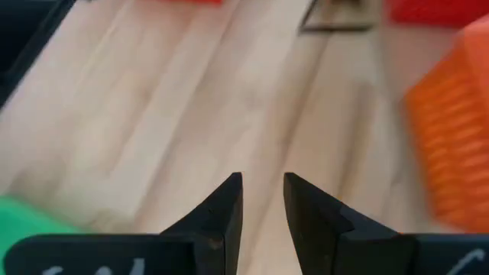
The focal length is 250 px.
How far must I push the gripper forward so the fingertips line up with the green basket located at x=24, y=221? -> approximately 11.8 centimeters
Compared with the jaws, is the green basket located at x=24, y=221 on the left or the right? -> left
How far left or right should I steer the arm to line up with the red basket located at x=445, y=12? -> 28.6 centimeters to the right
Give the vertical distance between the gripper's pointing direction and the red basket located at x=445, y=12 in the hand-mounted camera view. -> 10.4 centimeters up
In this wrist-cam shot, should you move up or down to point straight at the green basket located at x=24, y=221? -> down
